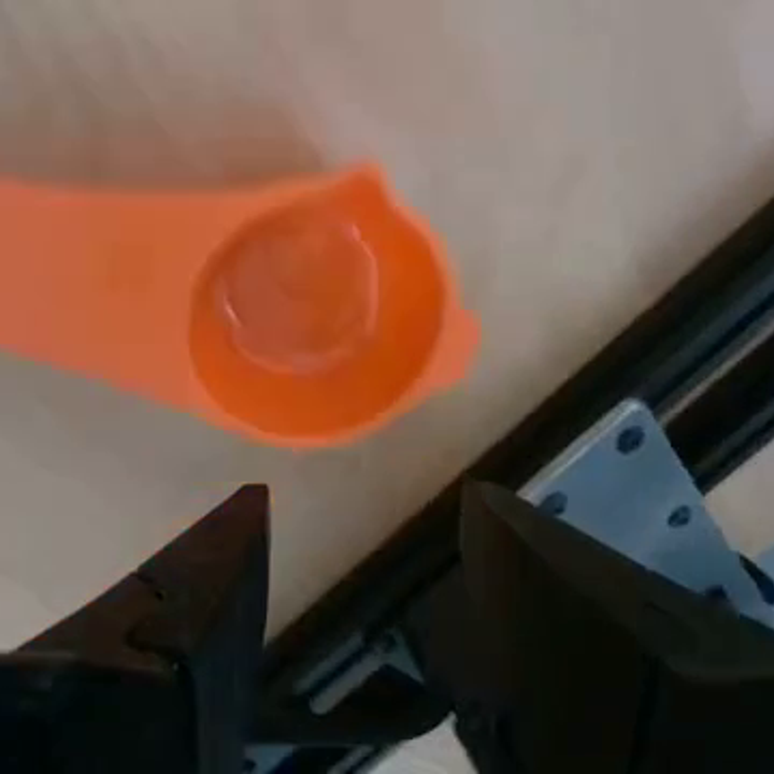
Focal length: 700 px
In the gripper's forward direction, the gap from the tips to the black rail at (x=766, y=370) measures 13 centimeters.
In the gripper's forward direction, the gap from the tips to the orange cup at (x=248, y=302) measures 7 centimeters.
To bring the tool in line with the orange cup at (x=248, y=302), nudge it left.
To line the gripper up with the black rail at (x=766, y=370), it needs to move 15 centimeters right.
